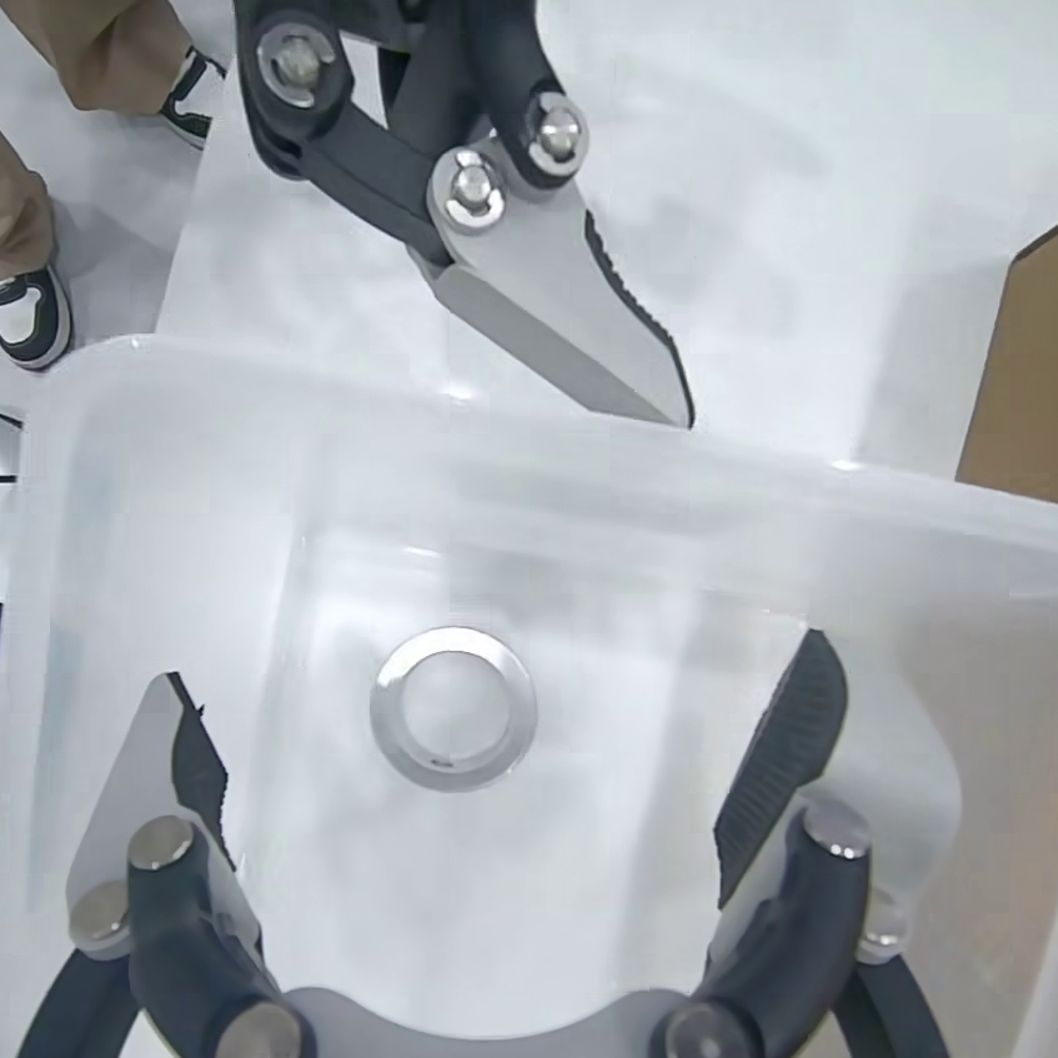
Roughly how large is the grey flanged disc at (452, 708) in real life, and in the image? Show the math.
Actual span ≈ 5.2 cm
Opposite edges: (394, 650), (511, 767)
Span in pixels = sqrt((511 - 394)^2 + (767 - 650)^2) = 165 px
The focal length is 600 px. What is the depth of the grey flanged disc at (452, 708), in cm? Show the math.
Distance from the camera = focal length * actual span / span in pixels = 600 * 5.2 / 165 = 18.9 cm
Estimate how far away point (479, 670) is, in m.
0.187
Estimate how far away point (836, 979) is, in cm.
6.4
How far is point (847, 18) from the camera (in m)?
0.189
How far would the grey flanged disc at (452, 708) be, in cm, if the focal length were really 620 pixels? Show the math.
Distance from the camera = focal length * actual span / span in pixels = 620 * 5.2 / 165 = 19.5 cm
